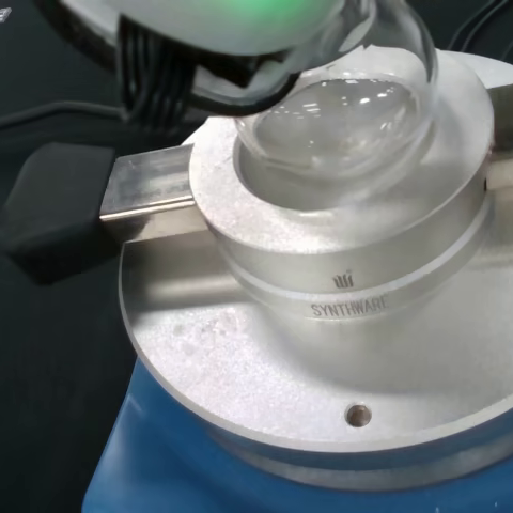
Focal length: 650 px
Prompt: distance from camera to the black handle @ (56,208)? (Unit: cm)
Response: Close to 18.3cm.

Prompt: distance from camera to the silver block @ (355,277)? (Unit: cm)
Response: Close to 15.3cm.

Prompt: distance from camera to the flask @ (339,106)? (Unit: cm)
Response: Close to 15.4cm.

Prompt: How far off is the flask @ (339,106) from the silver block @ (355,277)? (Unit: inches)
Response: The distance is about 1.6in.

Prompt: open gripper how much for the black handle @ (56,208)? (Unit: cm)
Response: The black handle @ (56,208): about 2.8cm.

